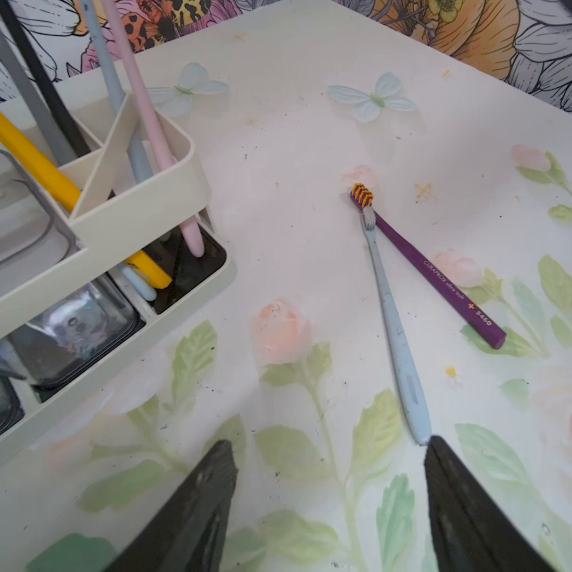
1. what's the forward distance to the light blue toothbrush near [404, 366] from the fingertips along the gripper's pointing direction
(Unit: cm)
11.4cm
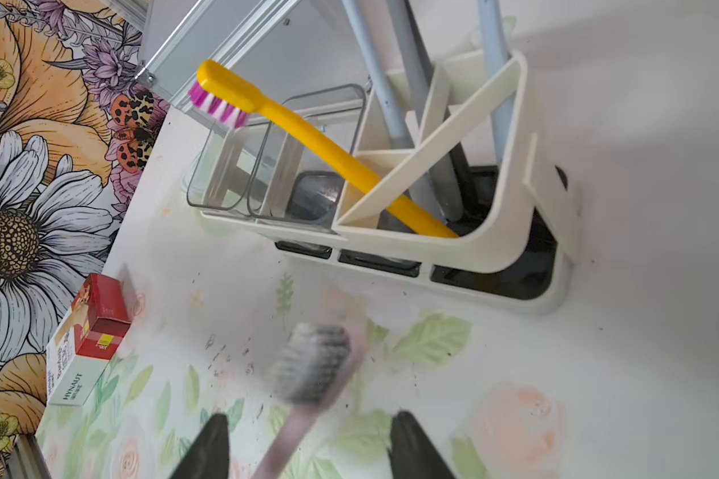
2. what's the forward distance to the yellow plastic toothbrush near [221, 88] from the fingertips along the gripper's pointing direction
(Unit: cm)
8.1cm
